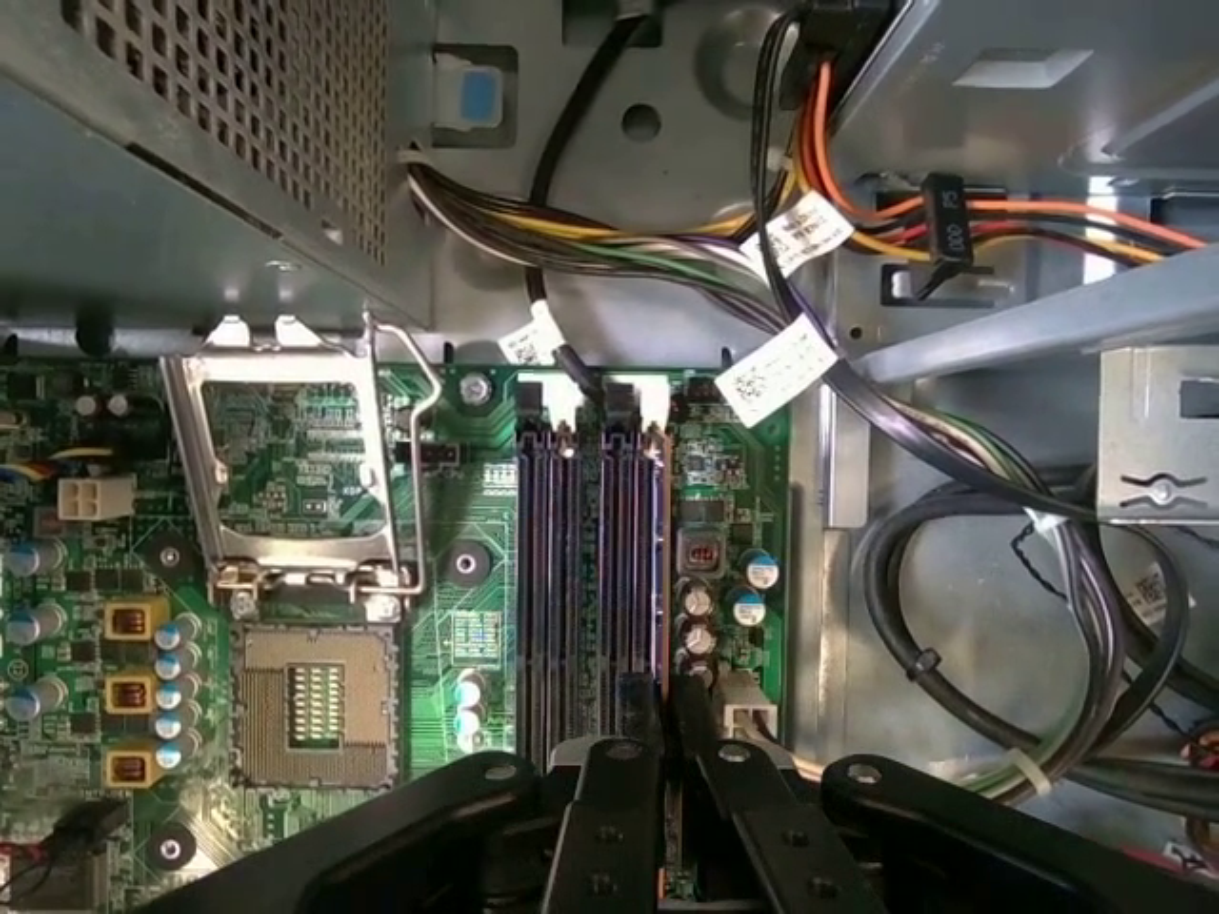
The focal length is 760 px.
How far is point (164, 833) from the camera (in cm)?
19.1
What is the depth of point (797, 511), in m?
0.20
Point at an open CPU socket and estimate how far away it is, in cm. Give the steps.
Position in the image: (315, 715)
Edges: (235, 706), (395, 706)
Size in pixels = 395 − 235 = 160 px
True size ≈ 4.0 cm
Distance = focal length × true size / size in pixels = 760 × 4.0 / 160 = 19.0 cm
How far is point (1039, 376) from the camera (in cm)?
19.6
